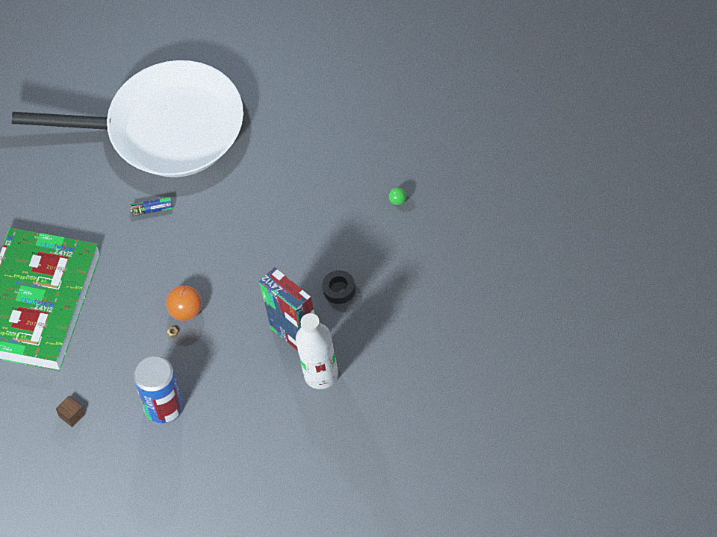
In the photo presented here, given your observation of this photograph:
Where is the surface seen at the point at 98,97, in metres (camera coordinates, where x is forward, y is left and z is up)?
(5.552, 0.461, 0.305)

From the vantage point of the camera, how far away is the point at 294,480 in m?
5.126

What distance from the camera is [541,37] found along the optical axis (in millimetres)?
5529

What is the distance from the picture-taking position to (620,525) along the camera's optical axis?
503.0cm

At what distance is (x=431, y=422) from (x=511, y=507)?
0.680ft

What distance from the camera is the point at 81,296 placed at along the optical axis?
5.321m

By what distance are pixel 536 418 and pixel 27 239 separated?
3.087 feet

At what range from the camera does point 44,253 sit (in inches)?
210.86

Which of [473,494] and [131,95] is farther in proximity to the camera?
[131,95]

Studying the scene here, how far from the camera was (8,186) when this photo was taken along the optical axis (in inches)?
215.47

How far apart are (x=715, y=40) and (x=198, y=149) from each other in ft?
3.049

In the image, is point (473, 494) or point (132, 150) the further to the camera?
point (132, 150)

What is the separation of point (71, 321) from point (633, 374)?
3.130 ft

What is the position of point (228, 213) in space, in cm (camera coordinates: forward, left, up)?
(540.2, 22.4, 9.5)

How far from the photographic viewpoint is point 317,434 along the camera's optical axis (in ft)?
16.948

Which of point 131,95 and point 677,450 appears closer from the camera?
point 677,450

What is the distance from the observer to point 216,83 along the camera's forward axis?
5.513 m
